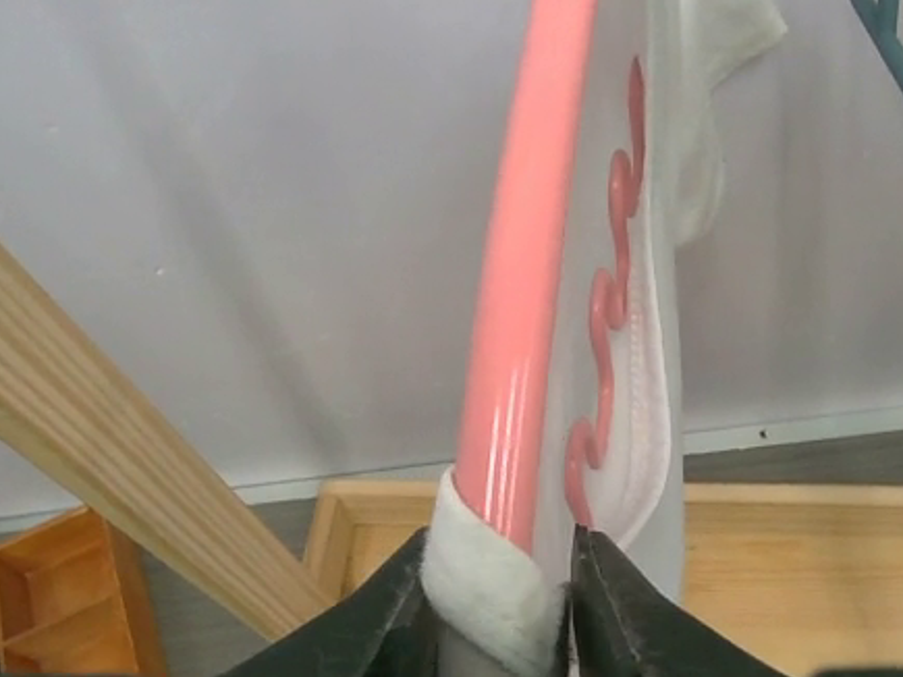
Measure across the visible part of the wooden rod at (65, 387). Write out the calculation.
True size: about 4.7 cm
Opposite edges: (7, 443), (102, 353)
Size in pixels = sqrt((102 - 7)^2 + (443 - 353)^2) = 131 px
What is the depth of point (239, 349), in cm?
55.4
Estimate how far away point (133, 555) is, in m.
0.64
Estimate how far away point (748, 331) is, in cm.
57.9
